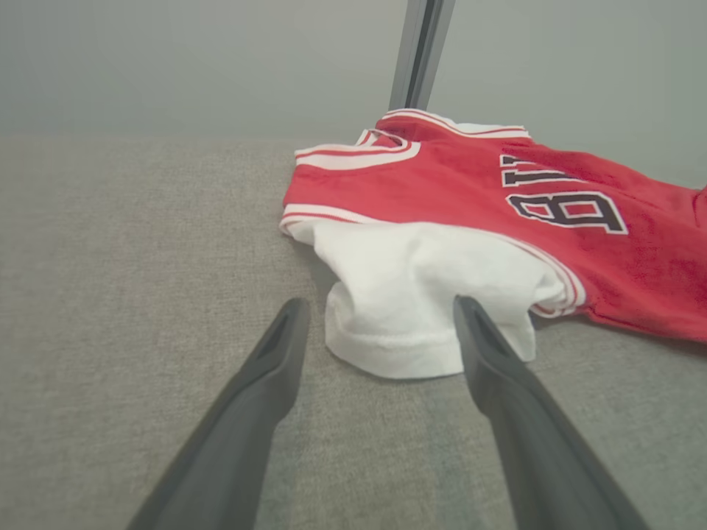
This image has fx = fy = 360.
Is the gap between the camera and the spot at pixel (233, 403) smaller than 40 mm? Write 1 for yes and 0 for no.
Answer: 0
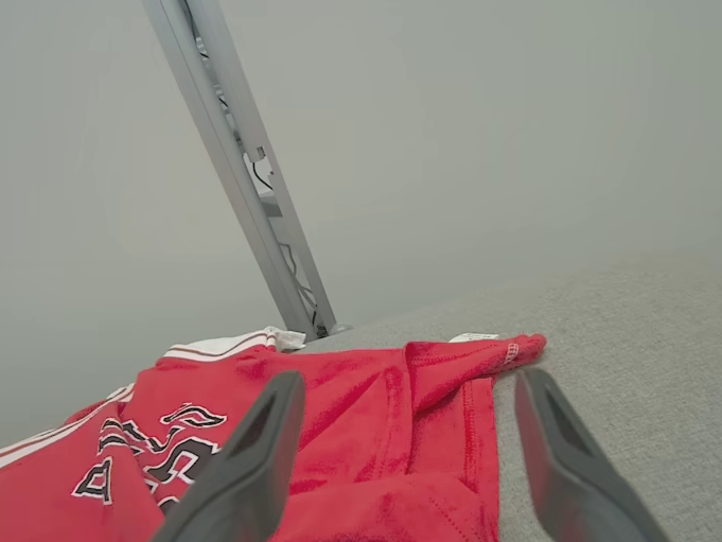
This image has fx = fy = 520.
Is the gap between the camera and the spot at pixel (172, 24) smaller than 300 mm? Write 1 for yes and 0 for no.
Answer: 0
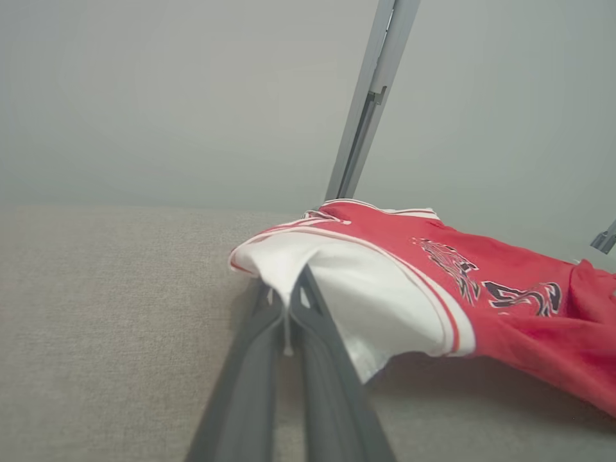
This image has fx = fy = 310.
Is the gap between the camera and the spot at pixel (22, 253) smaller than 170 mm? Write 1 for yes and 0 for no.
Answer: 0
